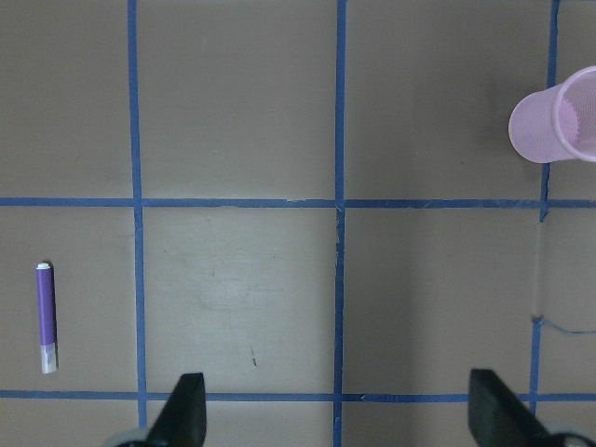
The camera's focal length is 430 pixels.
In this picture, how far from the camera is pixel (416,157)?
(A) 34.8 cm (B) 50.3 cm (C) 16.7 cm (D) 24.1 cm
B

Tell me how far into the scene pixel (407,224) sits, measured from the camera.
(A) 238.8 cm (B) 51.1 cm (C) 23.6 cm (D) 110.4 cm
B

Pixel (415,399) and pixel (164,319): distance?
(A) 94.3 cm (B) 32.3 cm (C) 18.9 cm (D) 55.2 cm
B

